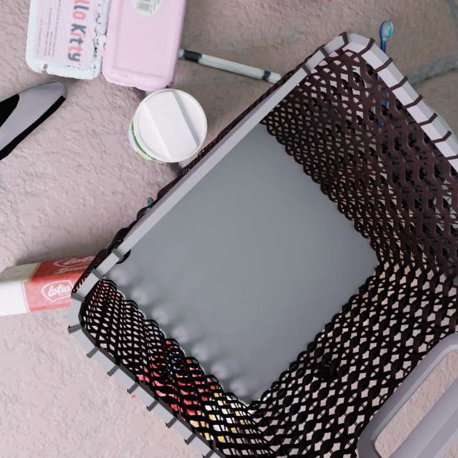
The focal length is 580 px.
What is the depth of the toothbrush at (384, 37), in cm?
70.7
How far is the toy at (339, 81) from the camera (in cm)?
67.4
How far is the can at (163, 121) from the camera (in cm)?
58.9
